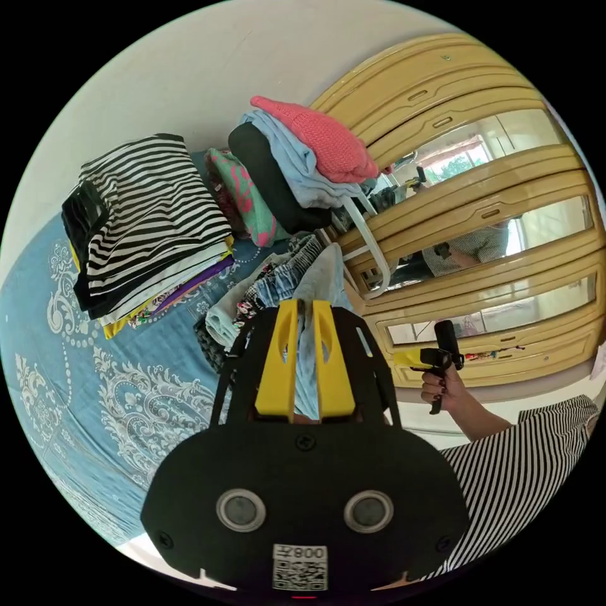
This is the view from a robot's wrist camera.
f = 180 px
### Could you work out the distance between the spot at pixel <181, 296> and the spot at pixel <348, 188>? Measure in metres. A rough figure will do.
about 0.59 metres

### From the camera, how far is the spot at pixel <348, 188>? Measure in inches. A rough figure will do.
about 19 inches

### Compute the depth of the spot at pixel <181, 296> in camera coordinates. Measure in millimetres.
about 401 millimetres

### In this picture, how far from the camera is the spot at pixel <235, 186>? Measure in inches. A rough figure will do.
about 17 inches

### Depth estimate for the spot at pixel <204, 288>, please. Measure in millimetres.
about 480 millimetres

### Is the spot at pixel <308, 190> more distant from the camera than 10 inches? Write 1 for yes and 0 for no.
1

